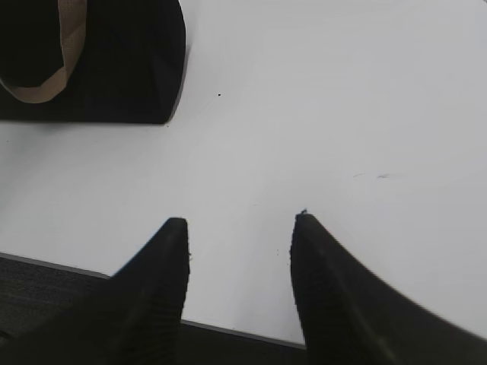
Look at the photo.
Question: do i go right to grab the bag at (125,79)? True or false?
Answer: false

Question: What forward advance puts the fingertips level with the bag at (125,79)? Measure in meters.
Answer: About 0.308 m.

